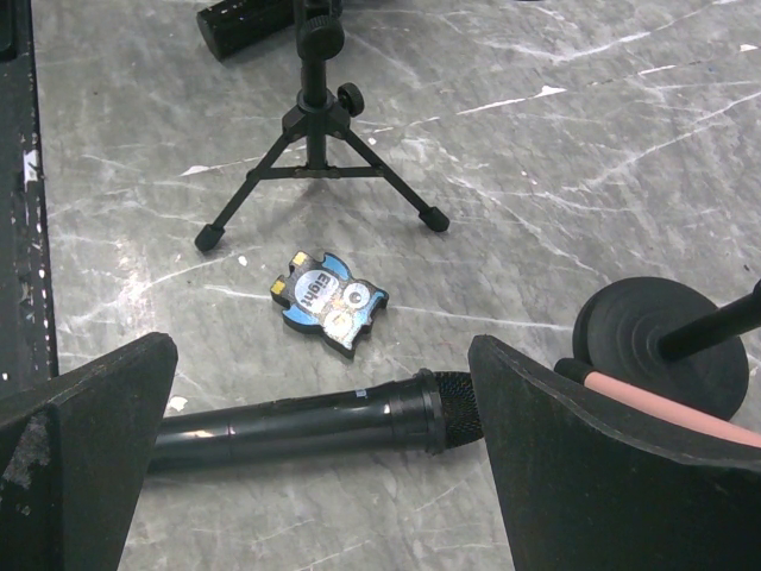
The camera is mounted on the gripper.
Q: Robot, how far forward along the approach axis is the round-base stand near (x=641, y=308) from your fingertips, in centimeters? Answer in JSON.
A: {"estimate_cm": 12.8}
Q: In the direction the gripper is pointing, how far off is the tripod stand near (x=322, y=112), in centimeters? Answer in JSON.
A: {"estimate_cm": 20.2}
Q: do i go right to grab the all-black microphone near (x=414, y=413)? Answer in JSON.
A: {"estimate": true}
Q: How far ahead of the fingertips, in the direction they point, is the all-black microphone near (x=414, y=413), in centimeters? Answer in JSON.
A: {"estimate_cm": 5.1}
